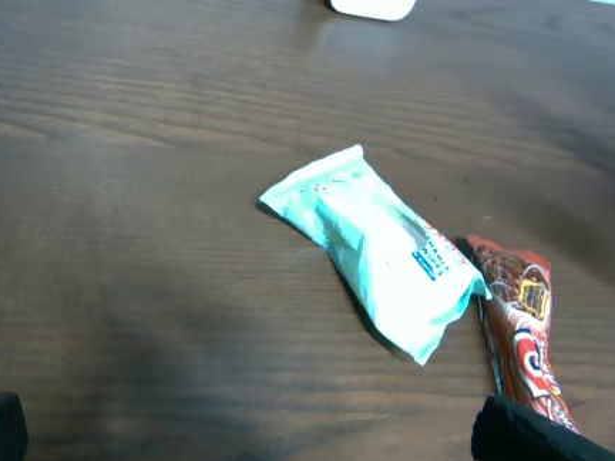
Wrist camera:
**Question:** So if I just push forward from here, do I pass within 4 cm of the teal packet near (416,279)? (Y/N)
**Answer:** N

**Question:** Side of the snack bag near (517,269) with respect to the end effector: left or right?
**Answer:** In this image, the snack bag near (517,269) sits on the gripper's right.

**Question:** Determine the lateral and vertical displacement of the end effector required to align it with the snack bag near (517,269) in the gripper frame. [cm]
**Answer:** In the gripper's frame, pointing the fingers straight at the snack bag near (517,269) calls for a shift of 15.0 cm right and 4.6 cm down.

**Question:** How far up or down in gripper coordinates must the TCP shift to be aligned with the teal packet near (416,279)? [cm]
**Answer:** In the end effector's frame, the vertical correction needed to align with the teal packet near (416,279) is 3.9 cm down.

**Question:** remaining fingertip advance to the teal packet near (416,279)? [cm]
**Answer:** Along the gripper's pointing direction, the teal packet near (416,279) lies ahead of the fingertips by 13.0 cm.

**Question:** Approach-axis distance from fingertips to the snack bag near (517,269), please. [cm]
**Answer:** The forward offset of the snack bag near (517,269) from the gripper's fingertips along the tool axis is 15.5 cm.

